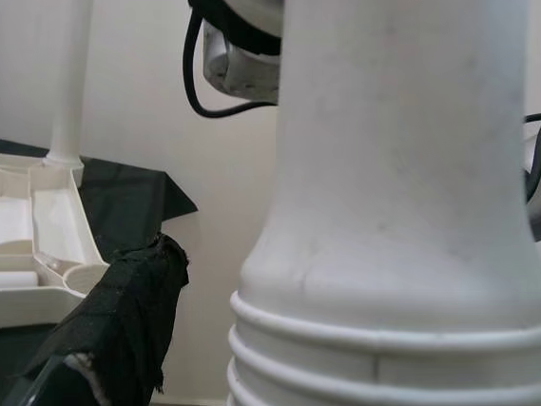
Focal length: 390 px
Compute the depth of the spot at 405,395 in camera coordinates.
approx. 7.6 centimetres
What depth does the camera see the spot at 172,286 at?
approx. 9.1 centimetres
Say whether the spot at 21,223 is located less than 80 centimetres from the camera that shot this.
yes
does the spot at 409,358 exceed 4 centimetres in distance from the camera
yes
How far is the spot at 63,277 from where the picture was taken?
approx. 30.9 centimetres
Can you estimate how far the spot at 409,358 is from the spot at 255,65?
approx. 16.1 centimetres
